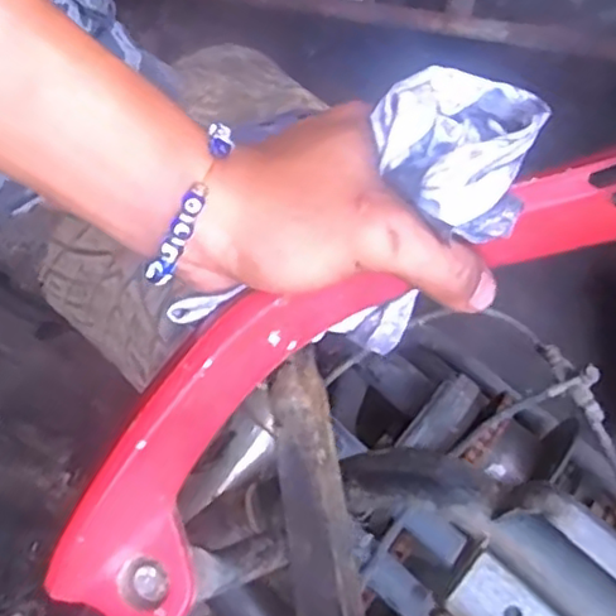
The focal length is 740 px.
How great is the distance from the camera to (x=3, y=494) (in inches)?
39.71

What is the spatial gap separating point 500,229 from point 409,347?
2.462ft

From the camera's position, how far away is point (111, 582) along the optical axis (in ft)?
1.00

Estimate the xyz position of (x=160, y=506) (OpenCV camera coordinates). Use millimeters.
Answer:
(-59, 76, 302)

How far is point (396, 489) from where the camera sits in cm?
34.6

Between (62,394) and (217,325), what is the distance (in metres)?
0.86

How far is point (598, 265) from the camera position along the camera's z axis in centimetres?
126.6

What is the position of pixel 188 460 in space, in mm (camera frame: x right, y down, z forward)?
(-47, 57, 295)

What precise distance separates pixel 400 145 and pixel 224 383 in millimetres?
109

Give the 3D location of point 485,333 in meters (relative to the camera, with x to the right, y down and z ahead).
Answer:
(0.216, 0.025, 0.964)

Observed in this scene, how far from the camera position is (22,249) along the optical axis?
1.12m

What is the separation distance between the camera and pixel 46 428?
1.04 m

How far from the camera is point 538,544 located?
1.069 feet

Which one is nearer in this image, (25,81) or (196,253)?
(25,81)

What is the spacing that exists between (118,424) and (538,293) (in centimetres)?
73.6

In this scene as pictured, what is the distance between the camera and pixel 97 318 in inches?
31.25

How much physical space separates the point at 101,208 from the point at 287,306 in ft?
0.25

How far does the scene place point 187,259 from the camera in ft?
0.84

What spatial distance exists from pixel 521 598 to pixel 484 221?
159mm
